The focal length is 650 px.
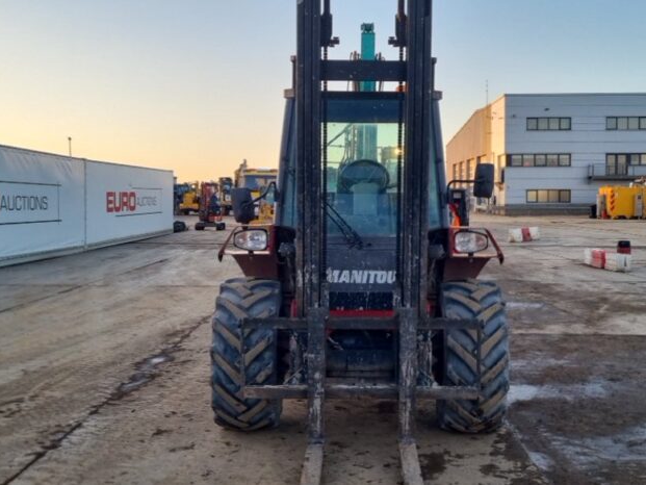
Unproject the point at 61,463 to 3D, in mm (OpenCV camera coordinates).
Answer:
(-1812, 1536, 4550)

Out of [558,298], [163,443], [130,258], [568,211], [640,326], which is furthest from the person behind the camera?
[568,211]

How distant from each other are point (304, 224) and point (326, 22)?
1.54 meters

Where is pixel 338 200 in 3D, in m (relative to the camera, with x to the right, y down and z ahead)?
(0.12, -0.33, 5.06)

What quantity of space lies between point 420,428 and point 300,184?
2.17 metres

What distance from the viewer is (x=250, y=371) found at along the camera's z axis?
454 centimetres

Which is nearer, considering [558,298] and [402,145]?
[402,145]

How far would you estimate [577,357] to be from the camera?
760 cm

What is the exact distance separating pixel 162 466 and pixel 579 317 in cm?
773

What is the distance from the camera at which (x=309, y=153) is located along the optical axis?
4393mm

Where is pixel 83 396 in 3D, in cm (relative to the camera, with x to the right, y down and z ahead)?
(-226, 145, 618)

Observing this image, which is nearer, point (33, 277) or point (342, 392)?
point (342, 392)

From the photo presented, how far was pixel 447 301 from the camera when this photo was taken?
469 centimetres

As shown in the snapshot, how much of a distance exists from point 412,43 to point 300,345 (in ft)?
7.24

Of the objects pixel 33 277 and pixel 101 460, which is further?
pixel 33 277

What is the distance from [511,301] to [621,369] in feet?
15.8

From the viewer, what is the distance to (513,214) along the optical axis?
5369 cm

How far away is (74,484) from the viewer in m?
4.20

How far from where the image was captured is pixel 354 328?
13.8ft

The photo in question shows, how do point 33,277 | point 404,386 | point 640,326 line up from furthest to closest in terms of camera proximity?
point 33,277 > point 640,326 > point 404,386

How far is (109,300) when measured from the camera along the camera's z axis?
12.2 meters

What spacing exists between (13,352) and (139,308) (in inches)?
128

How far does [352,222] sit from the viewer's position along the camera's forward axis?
496 centimetres
